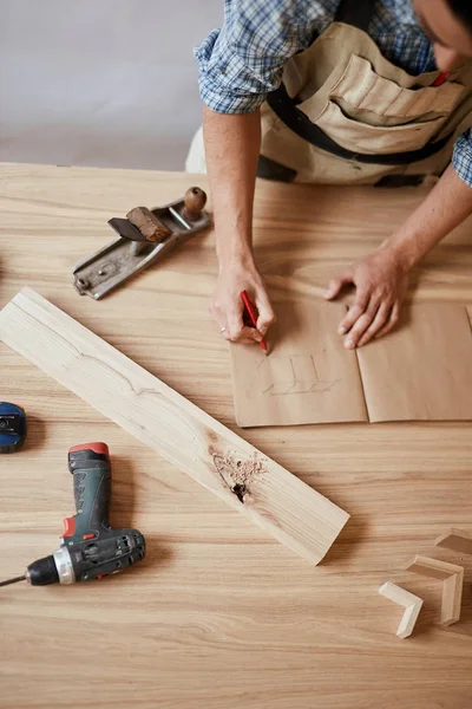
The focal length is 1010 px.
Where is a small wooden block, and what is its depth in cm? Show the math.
Location: (447, 585)
Edge pixels: (428, 557), (459, 617)
Size in pixels = sqrt((459 - 428)**2 + (617 - 557)**2) = 68 px
Actual size ~ 9.0 cm
Distance = focal length * actual size / size in pixels = 1010 * 9.0 / 68 = 133.7 cm
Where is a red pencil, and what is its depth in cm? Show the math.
Location: (251, 316)
Edge pixels: (242, 291), (266, 352)
Size in pixels = sqrt((266 - 242)**2 + (352 - 291)**2) = 66 px
Actual size ~ 9.4 cm
Distance = focal length * actual size / size in pixels = 1010 * 9.4 / 66 = 143.8 cm
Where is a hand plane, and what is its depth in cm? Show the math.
Location: (141, 242)
Edge pixels: (74, 287), (205, 197)
Size in pixels = sqrt((205 - 74)**2 + (287 - 197)**2) = 159 px
Actual size ~ 23.3 cm
Distance = focal length * actual size / size in pixels = 1010 * 23.3 / 159 = 148.0 cm
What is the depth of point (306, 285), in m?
1.519
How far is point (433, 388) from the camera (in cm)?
146.4
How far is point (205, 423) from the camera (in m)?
1.374
